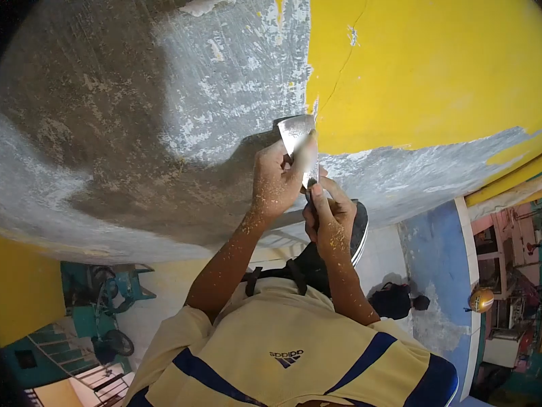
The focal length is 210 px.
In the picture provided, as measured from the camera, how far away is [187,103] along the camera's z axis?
0.20m

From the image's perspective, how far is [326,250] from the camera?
1.014 ft

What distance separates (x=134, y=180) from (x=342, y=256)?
0.40 meters

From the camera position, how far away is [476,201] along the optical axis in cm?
141.5

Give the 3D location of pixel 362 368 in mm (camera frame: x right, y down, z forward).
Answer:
(99, 187, 163)

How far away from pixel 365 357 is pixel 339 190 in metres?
0.24

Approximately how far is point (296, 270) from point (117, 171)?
1.705ft

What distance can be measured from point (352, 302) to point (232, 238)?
0.808ft

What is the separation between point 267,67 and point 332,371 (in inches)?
12.83

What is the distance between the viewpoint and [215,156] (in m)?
0.33

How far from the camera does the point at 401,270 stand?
253.1cm

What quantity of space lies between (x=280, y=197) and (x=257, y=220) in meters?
0.05

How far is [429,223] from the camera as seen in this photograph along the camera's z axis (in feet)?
6.46

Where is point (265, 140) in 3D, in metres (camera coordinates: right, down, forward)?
(-0.010, -0.095, 0.306)

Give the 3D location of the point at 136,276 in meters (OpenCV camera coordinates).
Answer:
(-1.802, 0.951, 2.217)

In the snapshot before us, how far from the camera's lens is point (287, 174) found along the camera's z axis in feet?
0.88

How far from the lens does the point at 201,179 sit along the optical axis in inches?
15.89

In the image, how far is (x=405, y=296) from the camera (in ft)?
6.34
